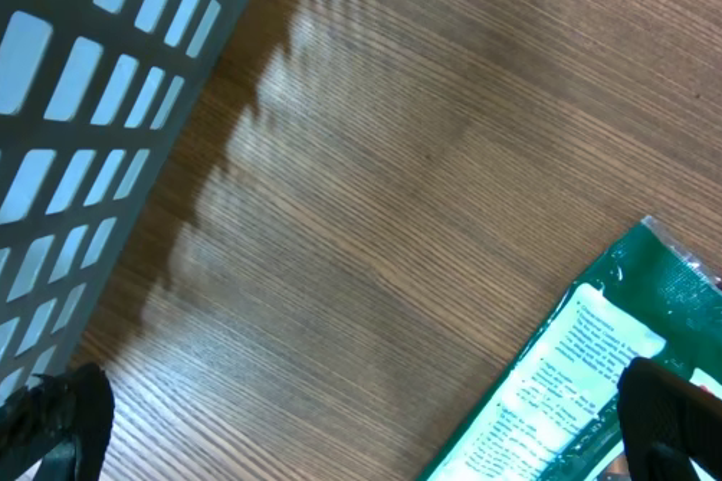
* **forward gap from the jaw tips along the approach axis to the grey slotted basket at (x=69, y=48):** 3.1 in
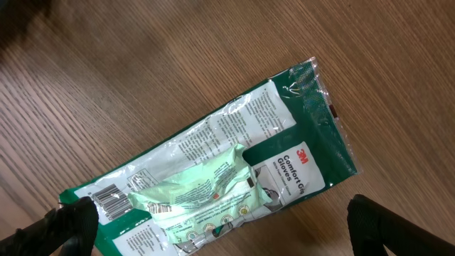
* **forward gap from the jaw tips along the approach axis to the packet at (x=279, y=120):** 5.8 in
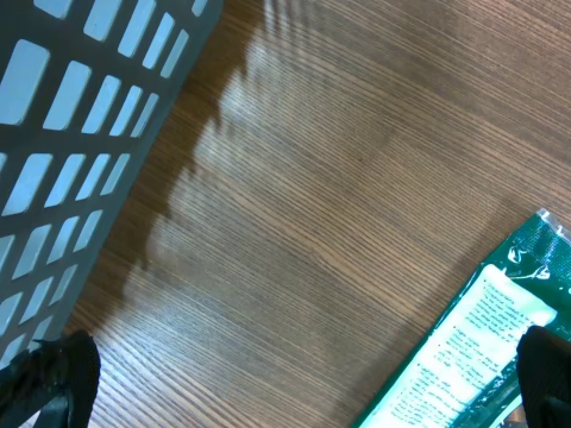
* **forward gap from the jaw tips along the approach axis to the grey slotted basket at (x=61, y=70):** 3.0 in
